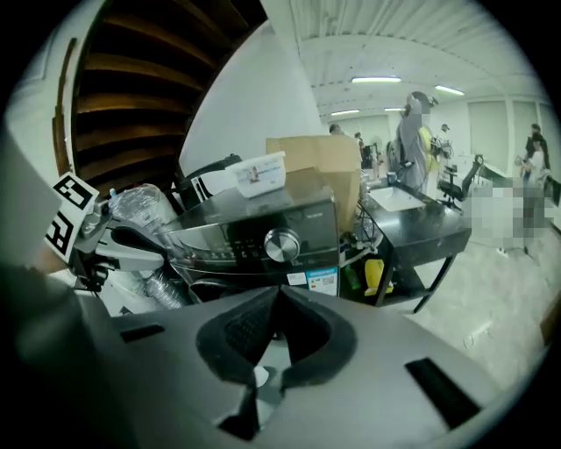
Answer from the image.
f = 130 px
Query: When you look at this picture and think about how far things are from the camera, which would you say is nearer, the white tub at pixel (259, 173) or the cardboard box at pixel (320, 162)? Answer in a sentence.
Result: The white tub is the nearer one.
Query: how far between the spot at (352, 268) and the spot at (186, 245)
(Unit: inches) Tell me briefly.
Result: ~41 inches
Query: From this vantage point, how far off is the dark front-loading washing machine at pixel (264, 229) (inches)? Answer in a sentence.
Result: I'd estimate 9 inches.
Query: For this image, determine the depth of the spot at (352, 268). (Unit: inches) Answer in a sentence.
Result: It's 35 inches away.
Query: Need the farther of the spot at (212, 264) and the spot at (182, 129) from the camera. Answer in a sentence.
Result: The farther one is the spot at (182, 129).
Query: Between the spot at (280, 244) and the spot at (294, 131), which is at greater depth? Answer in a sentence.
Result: The spot at (294, 131) is more distant.
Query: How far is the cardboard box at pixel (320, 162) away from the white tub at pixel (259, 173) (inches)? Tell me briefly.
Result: Somewhere around 19 inches.
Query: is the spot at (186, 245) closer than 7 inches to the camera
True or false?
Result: False
